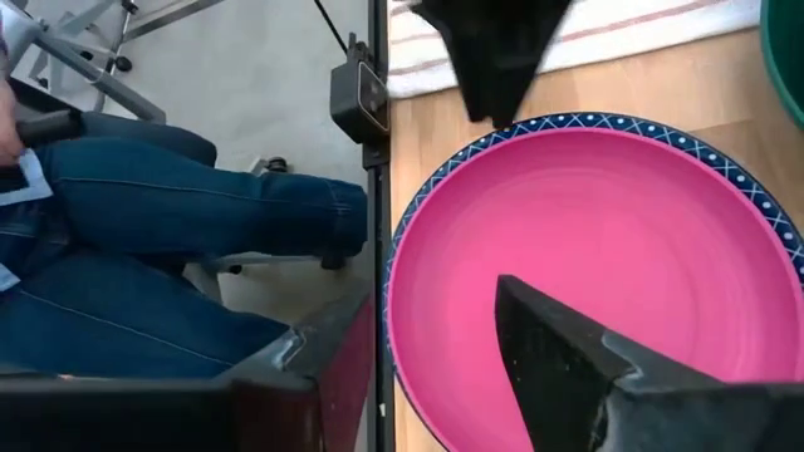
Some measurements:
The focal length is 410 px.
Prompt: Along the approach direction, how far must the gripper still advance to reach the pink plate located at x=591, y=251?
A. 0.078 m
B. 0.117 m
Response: B.

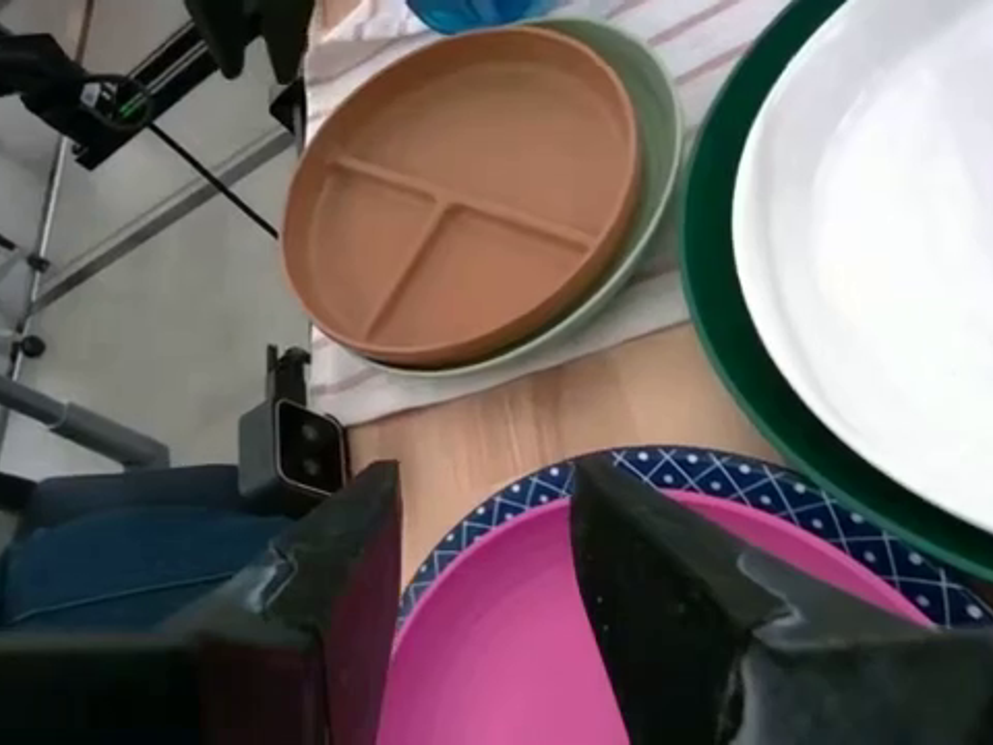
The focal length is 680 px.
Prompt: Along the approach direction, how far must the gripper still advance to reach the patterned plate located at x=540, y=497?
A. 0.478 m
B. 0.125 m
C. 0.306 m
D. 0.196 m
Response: B.

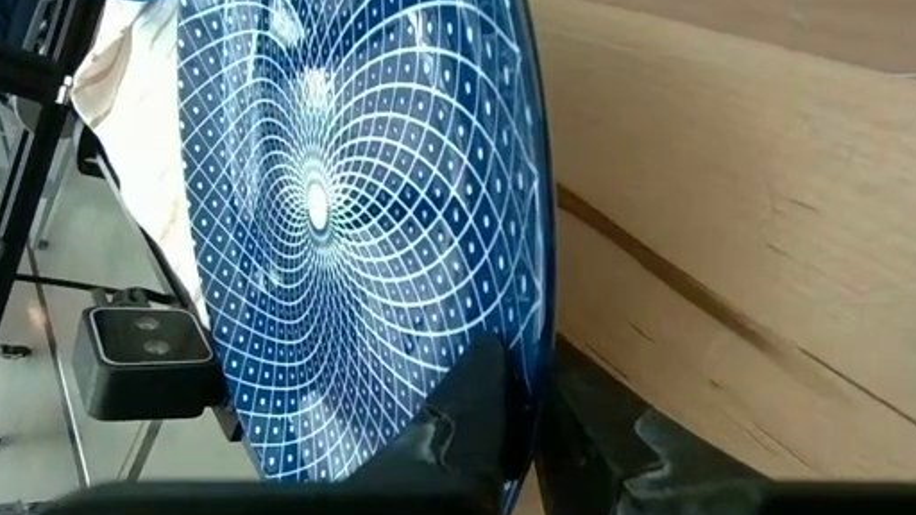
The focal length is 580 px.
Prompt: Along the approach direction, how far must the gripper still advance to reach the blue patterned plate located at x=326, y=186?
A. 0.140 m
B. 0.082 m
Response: B.

